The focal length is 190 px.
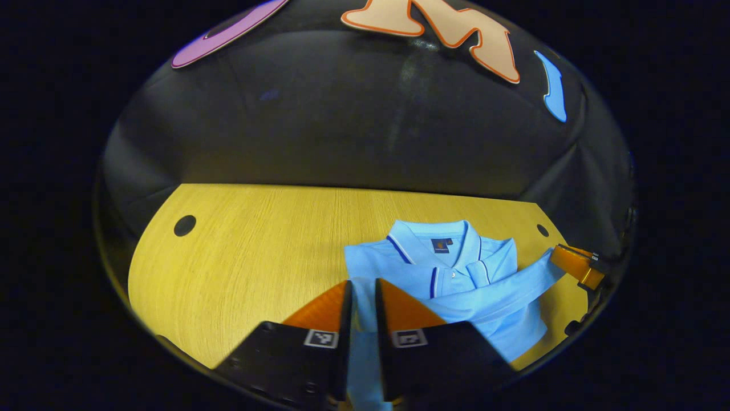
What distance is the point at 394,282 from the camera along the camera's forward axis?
19.0 cm

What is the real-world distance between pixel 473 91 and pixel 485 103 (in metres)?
0.035

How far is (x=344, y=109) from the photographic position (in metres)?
0.217

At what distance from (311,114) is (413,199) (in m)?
0.241

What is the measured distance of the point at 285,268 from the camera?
19.1cm

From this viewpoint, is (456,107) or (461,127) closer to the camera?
(456,107)

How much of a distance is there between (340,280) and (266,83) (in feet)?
1.000

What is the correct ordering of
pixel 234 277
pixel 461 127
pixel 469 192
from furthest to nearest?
pixel 469 192 > pixel 461 127 > pixel 234 277

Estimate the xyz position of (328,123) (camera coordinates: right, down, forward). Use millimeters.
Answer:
(-53, -138, 230)

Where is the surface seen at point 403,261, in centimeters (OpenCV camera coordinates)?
(4.7, 7.5, 21.4)

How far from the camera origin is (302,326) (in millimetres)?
72

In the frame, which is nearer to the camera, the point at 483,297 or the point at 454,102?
the point at 483,297

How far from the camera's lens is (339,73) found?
17.2 centimetres

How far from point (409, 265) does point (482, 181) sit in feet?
0.954

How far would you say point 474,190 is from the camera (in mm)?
366

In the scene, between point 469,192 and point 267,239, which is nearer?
point 267,239

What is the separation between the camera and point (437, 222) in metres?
0.293

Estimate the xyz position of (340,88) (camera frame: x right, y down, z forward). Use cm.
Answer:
(-3.3, -18.0, 19.1)

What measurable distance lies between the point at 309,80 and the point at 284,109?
0.060 meters

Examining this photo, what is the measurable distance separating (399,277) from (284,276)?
0.439ft

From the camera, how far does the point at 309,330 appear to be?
66 millimetres

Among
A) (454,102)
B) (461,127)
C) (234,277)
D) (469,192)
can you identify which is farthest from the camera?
(469,192)

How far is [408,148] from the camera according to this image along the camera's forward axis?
10.78 inches
